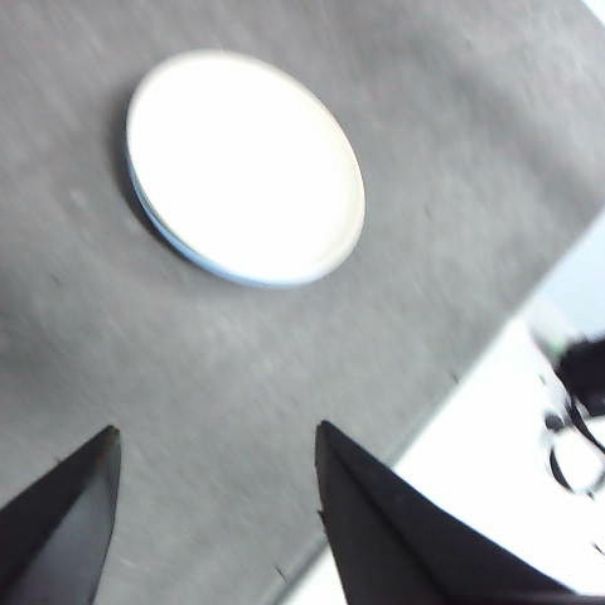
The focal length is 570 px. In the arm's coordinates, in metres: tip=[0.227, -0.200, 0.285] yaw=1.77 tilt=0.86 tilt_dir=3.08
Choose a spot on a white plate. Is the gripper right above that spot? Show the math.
White plate: pixel (245, 169)
Where the gripper would land: (99, 538)
Offset right in the image ~ 0.092 m
Offset up in the image ~ 0.285 m
Image right, in the arm's axes = (cos(yaw), sin(yaw)) = (cos(1.77), sin(1.77)) = (-0.198, 0.980)
Image up, in the arm's axes = (-sin(yaw), cos(yaw)) = (-0.980, -0.198)
Move = offset right * image right + offset up * image up = 0.092 * (-0.198, 0.980) + 0.285 * (-0.980, -0.198) = (-0.298, 0.034) m
Goal = tip + move = (0.227, -0.200) + (-0.298, 0.034) = (-0.071, -0.166) m
Distance to move = sqrt((-0.298)**2 + 0.034**2) = 0.300 m
Lined up (within 0.02 m)? 0.300 >= 0.02, so no
